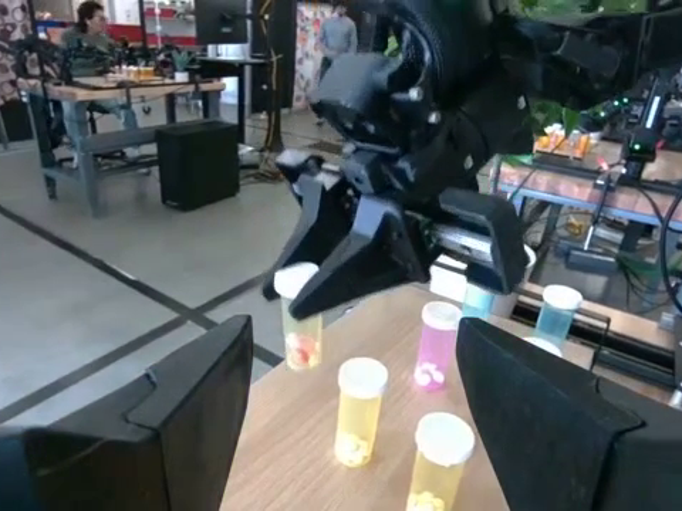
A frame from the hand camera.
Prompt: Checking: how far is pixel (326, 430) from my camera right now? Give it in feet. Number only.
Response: 1.0

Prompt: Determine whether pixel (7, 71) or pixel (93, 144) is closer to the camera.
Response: pixel (93, 144)

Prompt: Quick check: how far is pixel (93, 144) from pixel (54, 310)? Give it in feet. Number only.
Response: 4.9

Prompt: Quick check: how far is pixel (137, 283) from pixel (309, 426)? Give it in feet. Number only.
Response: 7.7

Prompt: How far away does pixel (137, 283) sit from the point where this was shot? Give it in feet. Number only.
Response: 7.8

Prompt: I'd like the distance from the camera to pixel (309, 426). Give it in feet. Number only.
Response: 1.0

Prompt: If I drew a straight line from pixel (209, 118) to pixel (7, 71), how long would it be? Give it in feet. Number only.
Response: 7.2

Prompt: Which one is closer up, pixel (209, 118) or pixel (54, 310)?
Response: pixel (54, 310)

